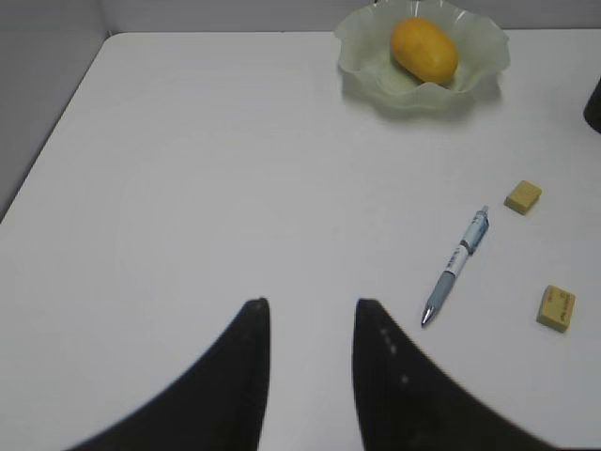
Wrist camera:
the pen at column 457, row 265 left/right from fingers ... Right 0.134m.
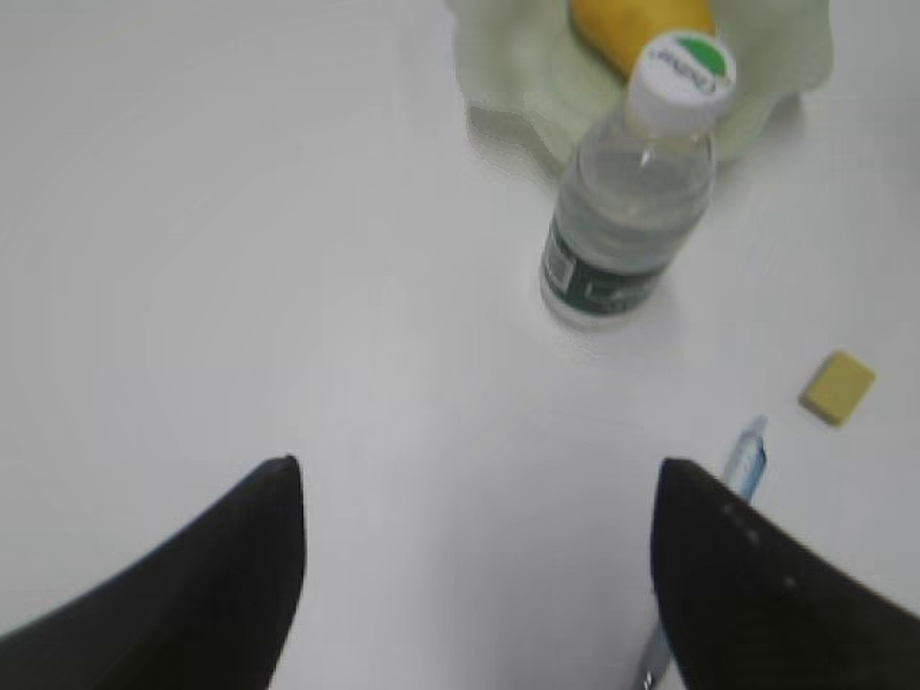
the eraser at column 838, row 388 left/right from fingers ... Right 0.180m.
